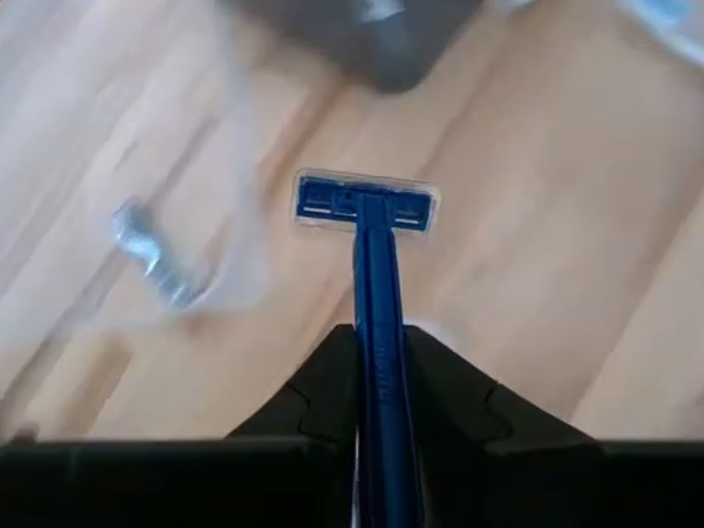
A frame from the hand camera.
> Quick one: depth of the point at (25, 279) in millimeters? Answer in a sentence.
It's about 315 millimeters away.
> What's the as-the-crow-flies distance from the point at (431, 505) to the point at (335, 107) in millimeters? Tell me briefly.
roughly 271 millimeters
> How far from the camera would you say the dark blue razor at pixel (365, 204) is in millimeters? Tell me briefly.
Roughly 127 millimeters from the viewpoint.
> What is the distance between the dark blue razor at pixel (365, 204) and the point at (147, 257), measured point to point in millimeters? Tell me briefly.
223 millimeters or so.
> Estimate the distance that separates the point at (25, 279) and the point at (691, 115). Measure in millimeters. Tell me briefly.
About 429 millimeters, straight-line.
